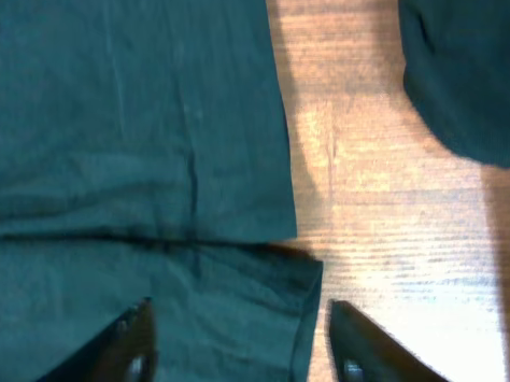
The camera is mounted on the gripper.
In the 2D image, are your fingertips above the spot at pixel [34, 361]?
yes
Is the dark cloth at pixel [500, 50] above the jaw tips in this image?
yes
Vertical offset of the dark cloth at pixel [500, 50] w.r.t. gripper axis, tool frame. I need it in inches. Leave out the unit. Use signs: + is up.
2.5
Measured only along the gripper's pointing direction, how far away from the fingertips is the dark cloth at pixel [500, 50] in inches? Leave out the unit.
3.8
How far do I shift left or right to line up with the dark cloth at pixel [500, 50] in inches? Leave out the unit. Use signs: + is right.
4.4
